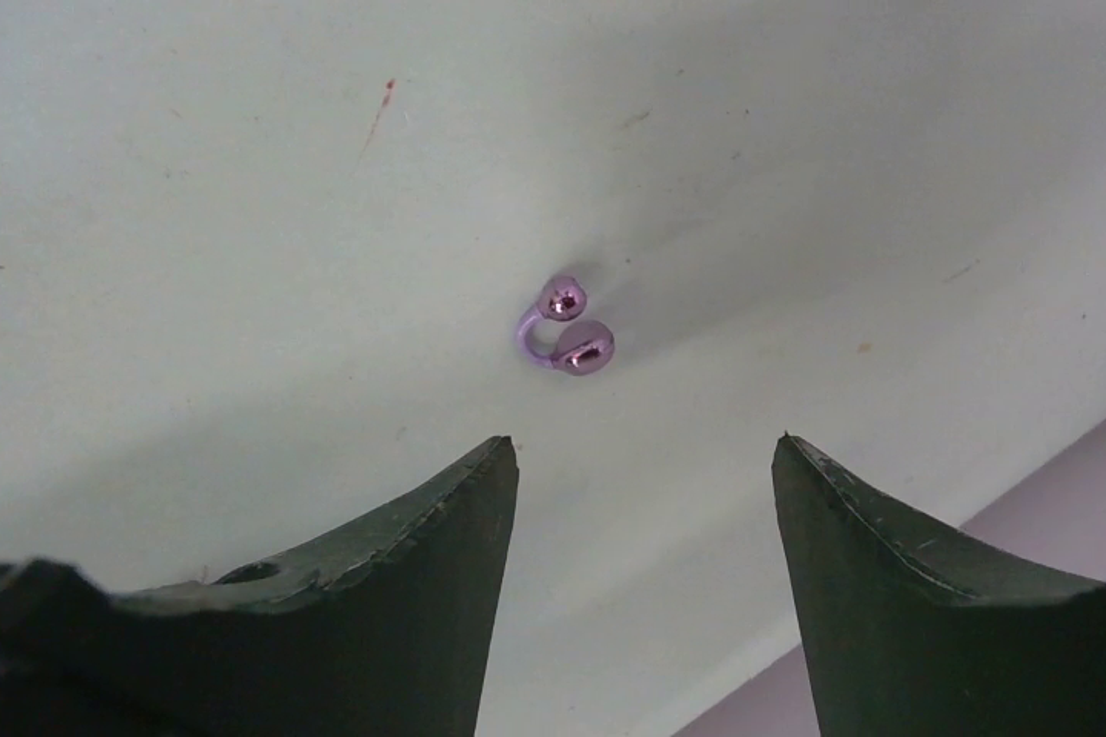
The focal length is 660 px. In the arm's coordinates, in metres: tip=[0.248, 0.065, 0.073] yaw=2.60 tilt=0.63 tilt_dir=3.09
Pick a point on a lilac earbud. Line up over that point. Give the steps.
Lilac earbud: pixel (579, 356)
Going straight down, the gripper lands at: (534, 332)
Error right in the picture ≈ 0.009 m
Error up in the picture ≈ -0.006 m
Picture right, in the arm's axes = (cos(yaw), sin(yaw)) = (cos(2.60), sin(2.60)) = (-0.857, 0.516)
Picture up, in the arm's axes = (-sin(yaw), cos(yaw)) = (-0.516, -0.857)
Move = error right × picture right + error up × picture up = 0.009 × (-0.857, 0.516) + (-0.006) × (-0.516, -0.857) = (-0.005, 0.010) m
Target = tip + move = (0.248, 0.065) + (-0.005, 0.010) = (0.243, 0.075) m
Length of the move = √((-0.005)² + 0.010²) = 0.011 m
Lined up before the move (within 0.02 m)? 0.011 < 0.02, so yes
